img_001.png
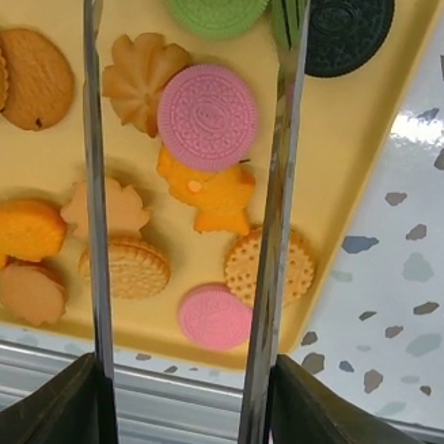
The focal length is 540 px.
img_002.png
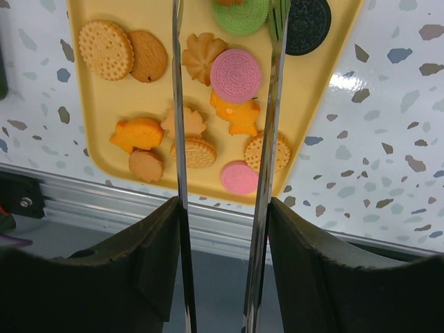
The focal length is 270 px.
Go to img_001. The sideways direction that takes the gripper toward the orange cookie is left.
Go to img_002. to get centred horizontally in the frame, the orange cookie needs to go right.
